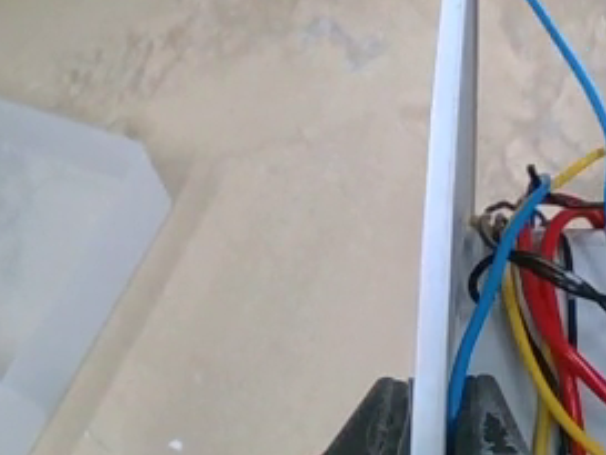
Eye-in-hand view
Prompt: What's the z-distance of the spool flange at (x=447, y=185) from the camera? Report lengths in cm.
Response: It's roughly 10.8 centimeters from the lens.

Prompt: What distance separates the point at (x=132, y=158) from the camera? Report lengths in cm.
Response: That's 55.6 centimeters.

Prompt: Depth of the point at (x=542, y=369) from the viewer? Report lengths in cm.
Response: Estimated at 14.9 centimeters.

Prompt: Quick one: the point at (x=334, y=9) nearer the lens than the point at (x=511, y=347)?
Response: no

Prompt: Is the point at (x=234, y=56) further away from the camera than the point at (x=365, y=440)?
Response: yes

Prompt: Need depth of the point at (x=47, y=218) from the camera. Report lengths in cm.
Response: I'd say 59.9 centimeters.

